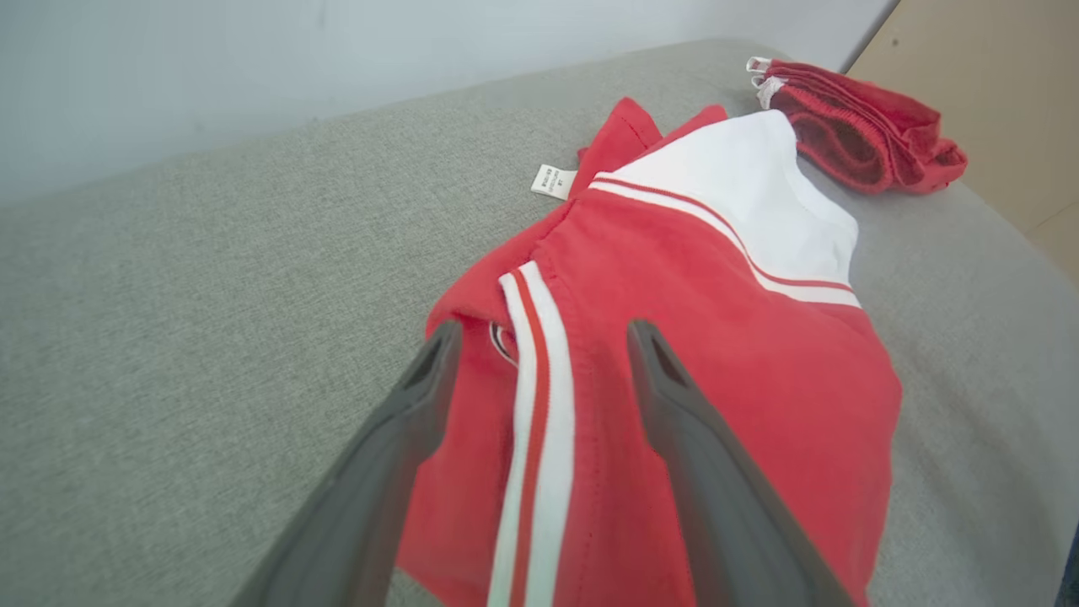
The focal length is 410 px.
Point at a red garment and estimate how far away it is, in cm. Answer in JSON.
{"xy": [866, 129], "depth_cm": 27.5}
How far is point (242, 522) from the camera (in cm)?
12.7
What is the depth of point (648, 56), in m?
0.381
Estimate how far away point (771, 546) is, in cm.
5.5
